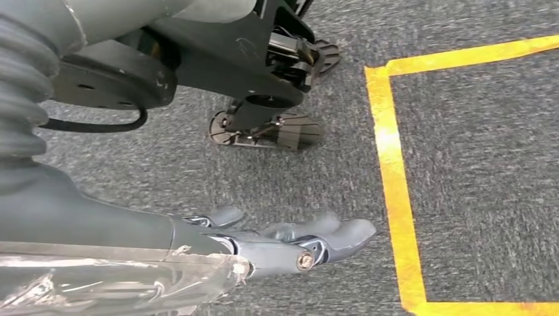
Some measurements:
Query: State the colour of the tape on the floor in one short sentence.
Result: The tape is yellow.
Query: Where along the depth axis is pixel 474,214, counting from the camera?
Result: 215 mm
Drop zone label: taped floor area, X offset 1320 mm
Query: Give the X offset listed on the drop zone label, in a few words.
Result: 1320 mm
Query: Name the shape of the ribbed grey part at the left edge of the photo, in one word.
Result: Cylindrical
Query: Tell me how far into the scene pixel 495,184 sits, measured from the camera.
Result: 216 mm
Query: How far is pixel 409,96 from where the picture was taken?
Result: 239 mm
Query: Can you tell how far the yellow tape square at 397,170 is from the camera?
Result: 231 mm
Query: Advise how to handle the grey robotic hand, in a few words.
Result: Gently, without forcing the fingers.
